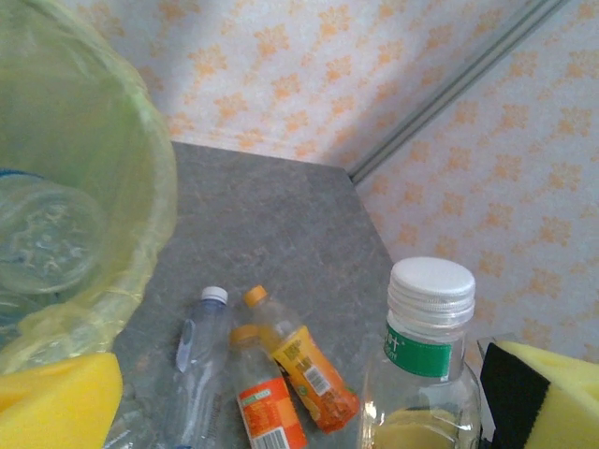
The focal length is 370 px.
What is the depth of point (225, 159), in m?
0.67
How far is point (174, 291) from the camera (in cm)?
46.9
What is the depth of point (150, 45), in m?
0.46
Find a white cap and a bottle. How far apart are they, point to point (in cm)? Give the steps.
White cap: at (431, 289), depth: about 16.7 cm
Bottle: at (331, 404), depth: about 44.9 cm
Gap across the image: about 19.2 cm
Depth gap = 44.9 - 16.7 = 28.2 cm
Total distance = sqrt(gap across the image^2 + depth gap^2) = sqrt(19.2^2 + 28.2^2) = 34.1 cm
